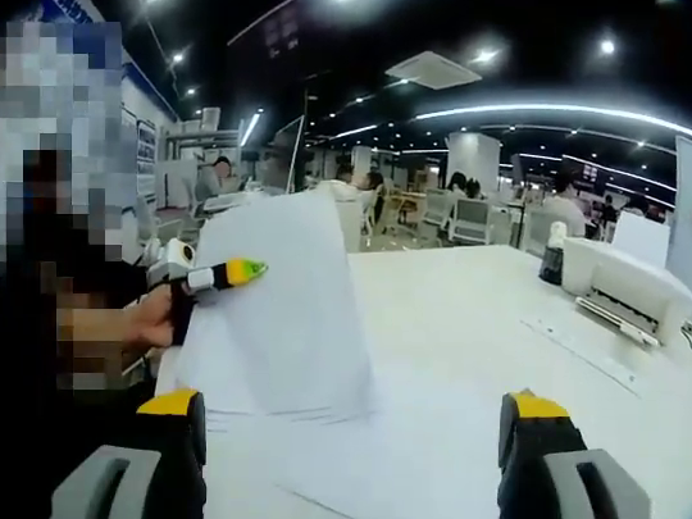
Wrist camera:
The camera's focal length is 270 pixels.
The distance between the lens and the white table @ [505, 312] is 445 mm.
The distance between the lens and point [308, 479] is 157 mm.
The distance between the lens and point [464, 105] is 3633 mm.
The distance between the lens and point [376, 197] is 2701 mm.
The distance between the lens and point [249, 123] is 4095 mm.
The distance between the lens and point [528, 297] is 509 mm.
